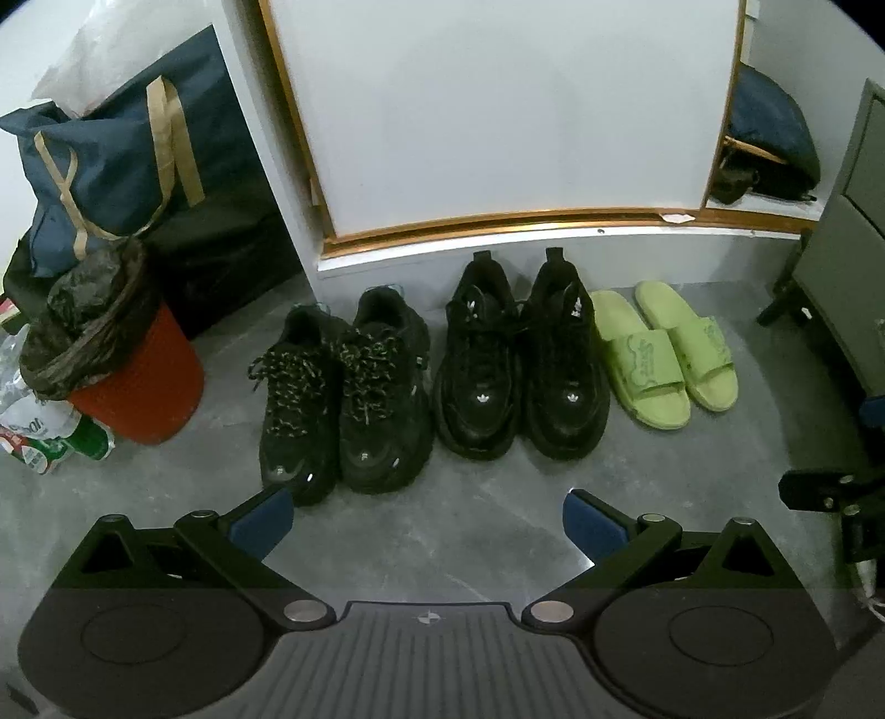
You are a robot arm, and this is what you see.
(1) Suppose the image were accidentally flipped top-to-bottom. On which side of centre would the lime-green slide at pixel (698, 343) then be, right or left?
Solution: right
(2) Numbering the items starting from the image's right edge, which gets number 1, the sneaker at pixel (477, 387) or the lime-green slide?
Solution: the lime-green slide
(3) Between saying the bag at pixel (112, 166) is on the photo's right and saying it is on the photo's left, which is accurate, the first or the second?
Solution: the second
